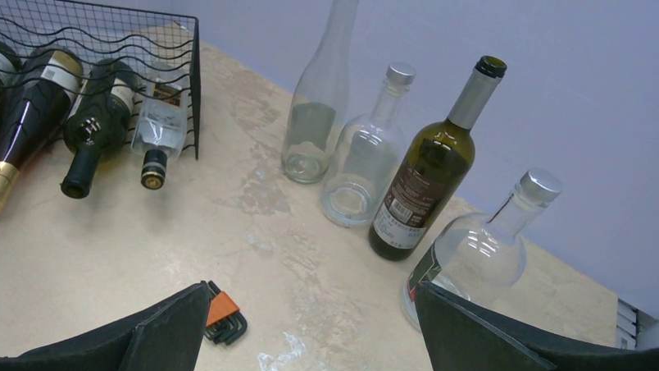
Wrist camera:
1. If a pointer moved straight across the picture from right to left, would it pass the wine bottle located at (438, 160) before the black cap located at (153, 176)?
yes
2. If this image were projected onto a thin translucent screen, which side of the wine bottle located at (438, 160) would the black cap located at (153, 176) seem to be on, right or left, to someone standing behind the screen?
right
